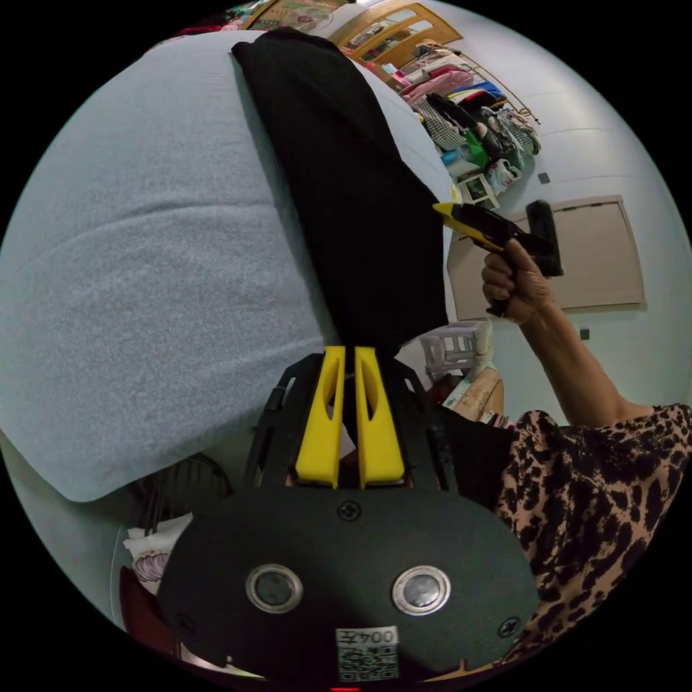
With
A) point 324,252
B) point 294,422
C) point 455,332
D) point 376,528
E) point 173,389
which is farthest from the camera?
point 455,332

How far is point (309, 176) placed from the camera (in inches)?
6.06

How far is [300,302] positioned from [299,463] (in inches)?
5.43

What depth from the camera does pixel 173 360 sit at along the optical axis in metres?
0.109

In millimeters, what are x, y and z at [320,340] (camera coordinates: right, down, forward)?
(-26, -11, 183)

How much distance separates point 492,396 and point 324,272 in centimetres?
153.9

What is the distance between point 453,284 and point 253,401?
8.064ft

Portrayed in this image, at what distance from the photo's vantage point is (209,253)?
0.404 feet

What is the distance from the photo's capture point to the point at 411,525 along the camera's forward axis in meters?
0.041

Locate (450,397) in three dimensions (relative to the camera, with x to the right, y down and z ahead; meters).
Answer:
(0.745, 0.328, 1.361)

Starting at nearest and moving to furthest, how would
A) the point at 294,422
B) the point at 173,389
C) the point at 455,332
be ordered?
the point at 294,422, the point at 173,389, the point at 455,332

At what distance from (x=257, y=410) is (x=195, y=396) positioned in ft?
0.158

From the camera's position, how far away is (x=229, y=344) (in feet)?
0.440

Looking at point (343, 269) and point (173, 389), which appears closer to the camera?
point (173, 389)

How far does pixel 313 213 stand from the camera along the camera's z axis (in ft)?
0.533

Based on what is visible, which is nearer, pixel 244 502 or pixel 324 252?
pixel 244 502

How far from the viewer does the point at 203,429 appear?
118 mm

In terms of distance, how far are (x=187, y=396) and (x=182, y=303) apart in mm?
65

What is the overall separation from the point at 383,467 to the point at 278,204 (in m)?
0.218

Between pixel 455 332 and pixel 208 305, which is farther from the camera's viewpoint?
pixel 455 332

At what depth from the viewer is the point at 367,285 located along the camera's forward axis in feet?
0.646

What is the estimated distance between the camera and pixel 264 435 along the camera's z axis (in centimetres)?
7.1

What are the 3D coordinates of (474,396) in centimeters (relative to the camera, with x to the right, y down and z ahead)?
(84.2, 28.9, 118.8)
